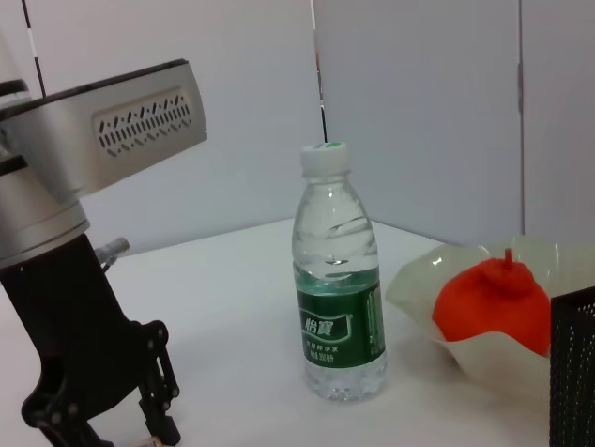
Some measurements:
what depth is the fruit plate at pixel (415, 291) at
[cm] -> 47.0 cm
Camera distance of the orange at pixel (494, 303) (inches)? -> 16.3 in
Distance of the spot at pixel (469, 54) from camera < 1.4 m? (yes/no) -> yes
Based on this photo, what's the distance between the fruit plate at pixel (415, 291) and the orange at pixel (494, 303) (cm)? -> 7.3 cm
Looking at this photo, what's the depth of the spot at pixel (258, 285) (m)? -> 0.652 m
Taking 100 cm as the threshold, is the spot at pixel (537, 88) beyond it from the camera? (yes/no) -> no
